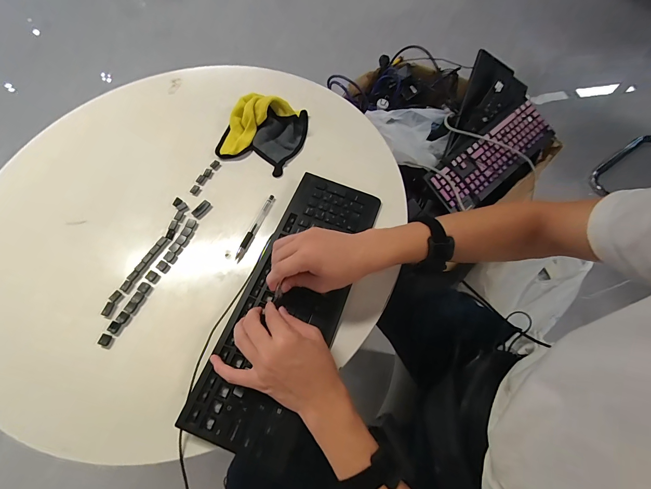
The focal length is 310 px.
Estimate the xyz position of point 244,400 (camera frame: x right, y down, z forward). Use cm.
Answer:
(-10.3, 19.8, 39.8)

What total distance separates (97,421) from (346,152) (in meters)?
0.576

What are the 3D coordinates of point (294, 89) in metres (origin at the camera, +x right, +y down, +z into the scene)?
(-0.065, -0.320, 0.646)

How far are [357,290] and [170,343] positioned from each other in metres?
0.282

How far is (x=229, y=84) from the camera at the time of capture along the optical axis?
2.306 ft

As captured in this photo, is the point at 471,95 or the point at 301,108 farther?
the point at 471,95

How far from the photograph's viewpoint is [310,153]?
1.986ft

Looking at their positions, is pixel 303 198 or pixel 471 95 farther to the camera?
pixel 471 95

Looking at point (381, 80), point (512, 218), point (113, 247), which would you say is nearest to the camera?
point (512, 218)

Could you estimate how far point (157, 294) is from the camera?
1.583 ft

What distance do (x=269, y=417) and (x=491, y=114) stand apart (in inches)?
38.32

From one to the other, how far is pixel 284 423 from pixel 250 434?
4.3cm

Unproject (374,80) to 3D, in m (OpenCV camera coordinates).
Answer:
(0.168, -0.555, 1.059)

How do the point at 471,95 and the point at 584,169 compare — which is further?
the point at 584,169

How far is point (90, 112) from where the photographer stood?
605mm

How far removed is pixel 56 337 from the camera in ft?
1.513

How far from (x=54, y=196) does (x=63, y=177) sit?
39mm

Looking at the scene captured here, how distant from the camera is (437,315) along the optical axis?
2.150 ft

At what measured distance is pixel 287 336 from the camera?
0.362m

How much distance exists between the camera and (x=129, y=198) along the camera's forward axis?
1.867 feet

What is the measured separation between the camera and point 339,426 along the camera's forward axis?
0.354m

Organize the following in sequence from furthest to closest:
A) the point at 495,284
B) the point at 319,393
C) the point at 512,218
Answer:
the point at 495,284 → the point at 512,218 → the point at 319,393

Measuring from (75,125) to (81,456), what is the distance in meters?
0.552
